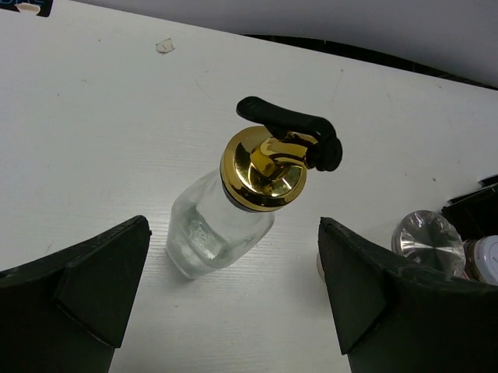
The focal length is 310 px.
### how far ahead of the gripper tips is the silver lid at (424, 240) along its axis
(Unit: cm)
5.1

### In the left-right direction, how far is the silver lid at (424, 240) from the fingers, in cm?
right by 16.1

